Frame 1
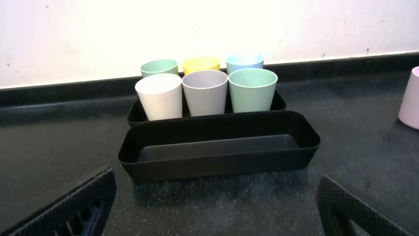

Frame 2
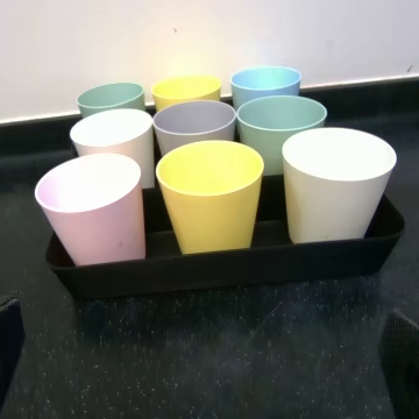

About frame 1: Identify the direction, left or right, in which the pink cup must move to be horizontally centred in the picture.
Left.
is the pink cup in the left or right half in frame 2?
Left.
